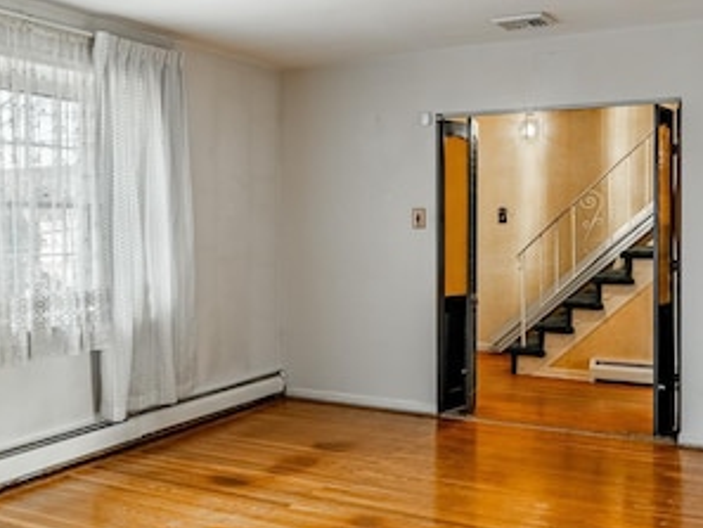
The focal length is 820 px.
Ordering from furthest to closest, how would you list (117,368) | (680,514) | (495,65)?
(495,65)
(117,368)
(680,514)

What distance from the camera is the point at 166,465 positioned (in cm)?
484

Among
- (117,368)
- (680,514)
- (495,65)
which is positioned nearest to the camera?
(680,514)

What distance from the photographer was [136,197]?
16.7 ft

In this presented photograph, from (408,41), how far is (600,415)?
3095 millimetres

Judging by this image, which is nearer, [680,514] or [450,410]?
[680,514]

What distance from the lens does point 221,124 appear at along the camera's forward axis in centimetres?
611

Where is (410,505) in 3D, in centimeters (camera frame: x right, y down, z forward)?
(29, 122, 420)

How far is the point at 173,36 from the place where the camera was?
18.1ft

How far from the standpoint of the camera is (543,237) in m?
8.76

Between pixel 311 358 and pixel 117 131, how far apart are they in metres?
2.61

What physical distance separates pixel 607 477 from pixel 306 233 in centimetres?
304

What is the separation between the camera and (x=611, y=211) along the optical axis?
851cm

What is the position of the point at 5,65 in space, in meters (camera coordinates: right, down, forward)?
(-1.86, -1.07, 4.27)

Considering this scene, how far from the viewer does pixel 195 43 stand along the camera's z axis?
226 inches

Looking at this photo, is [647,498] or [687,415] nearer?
[647,498]

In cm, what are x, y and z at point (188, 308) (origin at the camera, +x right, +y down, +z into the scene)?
(-112, 30, 556)

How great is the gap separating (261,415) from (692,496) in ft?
9.87

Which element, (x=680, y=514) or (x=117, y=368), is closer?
(x=680, y=514)

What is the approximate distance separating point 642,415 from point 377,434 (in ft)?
6.78

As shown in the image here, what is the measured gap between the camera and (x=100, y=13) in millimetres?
4871

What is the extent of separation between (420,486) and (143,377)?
1.92 meters

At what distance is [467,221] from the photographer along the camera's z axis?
254 inches
